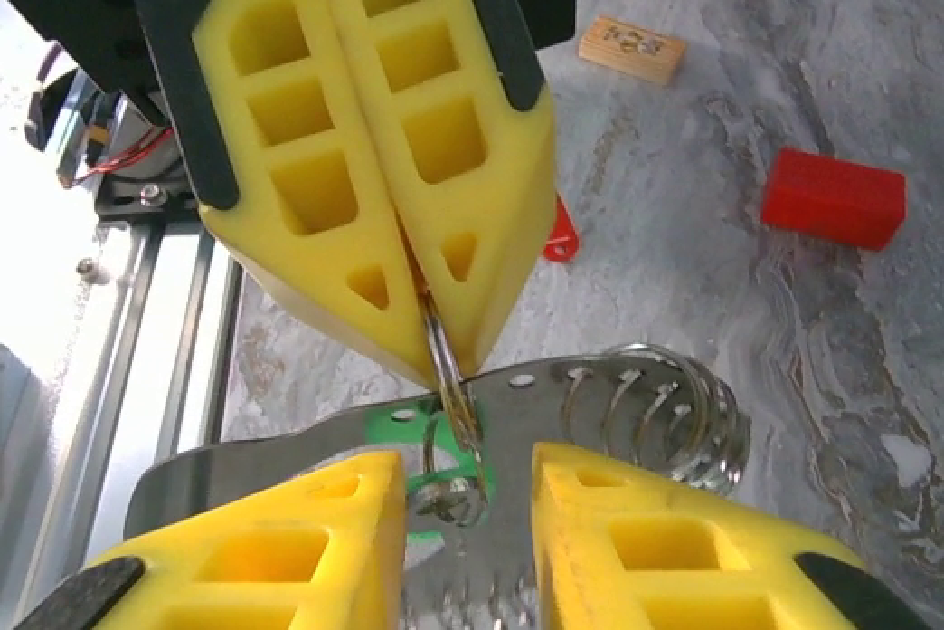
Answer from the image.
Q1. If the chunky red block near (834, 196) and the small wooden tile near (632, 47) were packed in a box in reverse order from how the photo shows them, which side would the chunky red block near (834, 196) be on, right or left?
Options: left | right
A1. left

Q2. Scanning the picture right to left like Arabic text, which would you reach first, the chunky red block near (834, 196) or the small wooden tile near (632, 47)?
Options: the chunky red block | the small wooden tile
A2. the chunky red block

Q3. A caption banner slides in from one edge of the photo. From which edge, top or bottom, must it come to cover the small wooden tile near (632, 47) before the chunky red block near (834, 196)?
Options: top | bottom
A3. top

